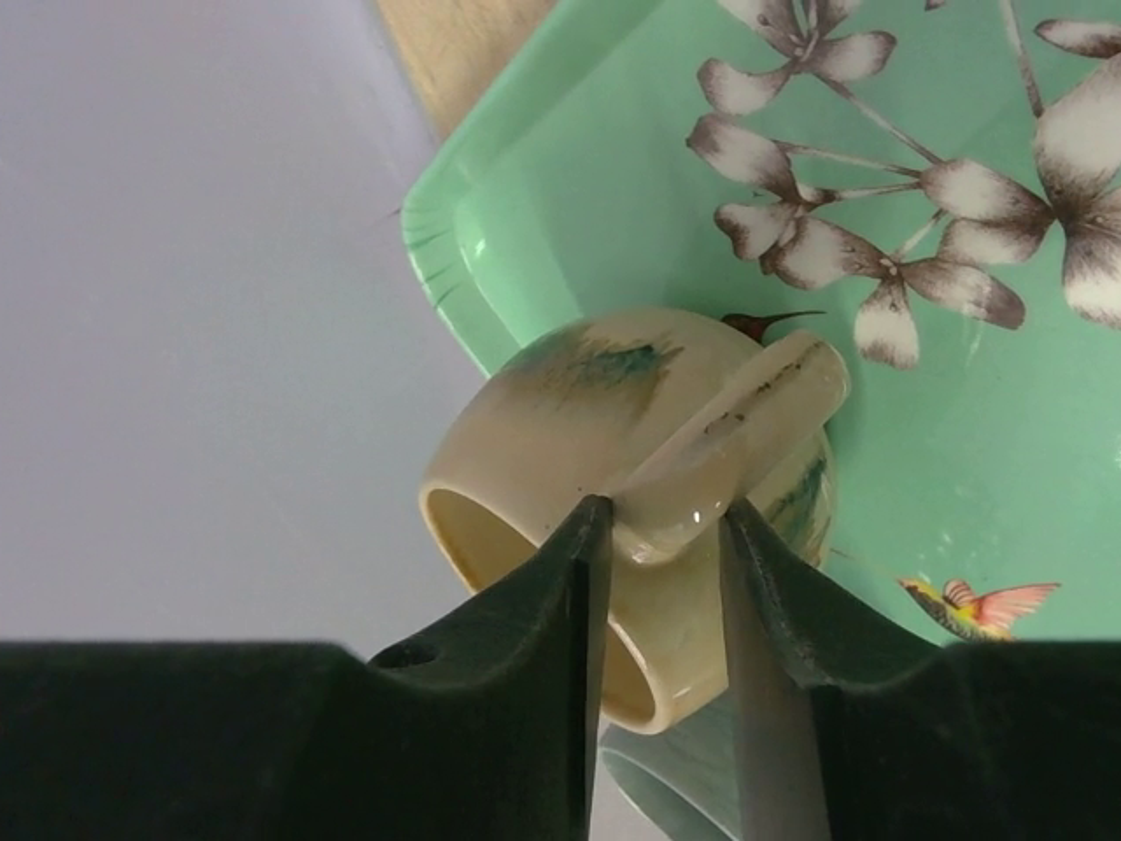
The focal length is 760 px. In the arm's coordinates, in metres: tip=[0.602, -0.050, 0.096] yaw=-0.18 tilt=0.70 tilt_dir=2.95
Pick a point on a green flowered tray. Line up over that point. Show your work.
Green flowered tray: pixel (1071, 191)
Where the gripper would land: (691, 485)
Error right in the picture ≈ 0.033 m
Error up in the picture ≈ 0.049 m
Picture right, in the arm's axes = (cos(yaw), sin(yaw)) = (cos(-0.18), sin(-0.18)) = (0.984, -0.179)
Picture up, in the arm's axes = (-sin(yaw), cos(yaw)) = (0.179, 0.984)
Move = error right × picture right + error up × picture up = 0.033 × (0.984, -0.179) + 0.049 × (0.179, 0.984) = (0.041, 0.042) m
Goal = tip + move = (0.602, -0.050) + (0.041, 0.042) = (0.643, -0.008) m
Distance to move = √(0.041² + 0.042²) = 0.059 m
Lined up before the move (within 0.02 m)? 0.059 ≥ 0.02, so no
